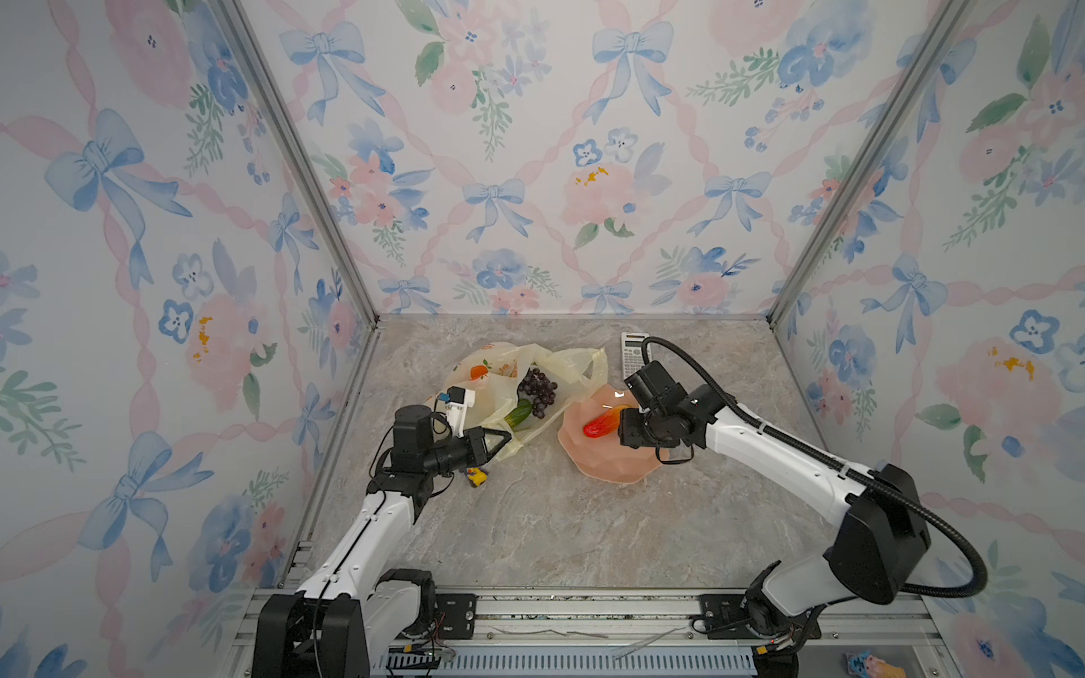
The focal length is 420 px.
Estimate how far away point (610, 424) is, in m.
0.96
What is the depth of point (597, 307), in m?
1.27
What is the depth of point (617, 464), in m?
0.94
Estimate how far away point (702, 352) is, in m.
1.17
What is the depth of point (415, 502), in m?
0.60
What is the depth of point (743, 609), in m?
0.75
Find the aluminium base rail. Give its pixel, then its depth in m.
(524, 633), 0.742 m
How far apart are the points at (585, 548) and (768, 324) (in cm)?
87.4
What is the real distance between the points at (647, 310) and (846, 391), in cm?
54.4
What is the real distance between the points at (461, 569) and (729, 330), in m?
0.95
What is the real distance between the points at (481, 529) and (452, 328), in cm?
58.7
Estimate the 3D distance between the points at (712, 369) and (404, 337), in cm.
86.2
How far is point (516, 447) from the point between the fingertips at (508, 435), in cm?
3.3
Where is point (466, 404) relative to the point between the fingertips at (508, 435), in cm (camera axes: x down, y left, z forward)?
-6.4, 7.2, -4.8
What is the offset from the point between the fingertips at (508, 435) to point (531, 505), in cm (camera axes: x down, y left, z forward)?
16.2, -4.0, 7.6
